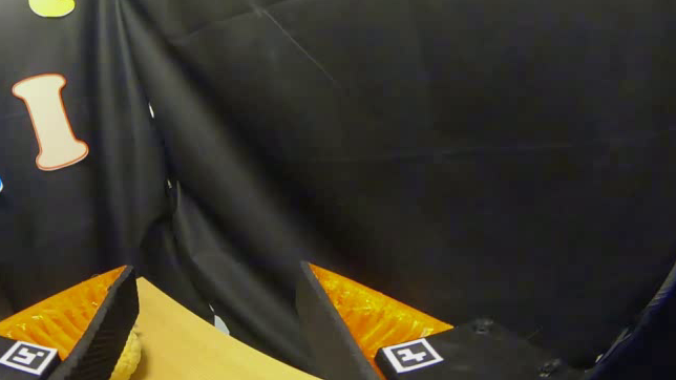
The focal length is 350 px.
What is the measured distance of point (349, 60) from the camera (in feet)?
1.986

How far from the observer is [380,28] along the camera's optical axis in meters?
0.560

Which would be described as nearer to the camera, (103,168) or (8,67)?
(8,67)

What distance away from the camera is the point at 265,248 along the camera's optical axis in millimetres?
860

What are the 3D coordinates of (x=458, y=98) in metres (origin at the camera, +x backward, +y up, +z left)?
(-0.567, 0.171, -0.231)

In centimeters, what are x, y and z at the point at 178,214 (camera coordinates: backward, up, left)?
(-95.9, -10.1, 48.7)

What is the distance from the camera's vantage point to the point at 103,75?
2.458ft

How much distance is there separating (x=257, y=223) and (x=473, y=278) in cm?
55.7

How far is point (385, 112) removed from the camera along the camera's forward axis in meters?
0.626

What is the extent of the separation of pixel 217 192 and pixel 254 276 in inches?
12.76

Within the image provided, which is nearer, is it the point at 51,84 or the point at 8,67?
the point at 8,67

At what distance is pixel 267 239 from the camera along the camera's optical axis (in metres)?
0.847

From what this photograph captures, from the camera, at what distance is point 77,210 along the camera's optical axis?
2.305 ft

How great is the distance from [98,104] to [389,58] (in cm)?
82.1

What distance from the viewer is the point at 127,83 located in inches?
31.36

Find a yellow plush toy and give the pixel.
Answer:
[123, 363]

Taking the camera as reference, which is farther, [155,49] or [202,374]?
[155,49]

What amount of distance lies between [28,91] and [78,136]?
21.2 cm
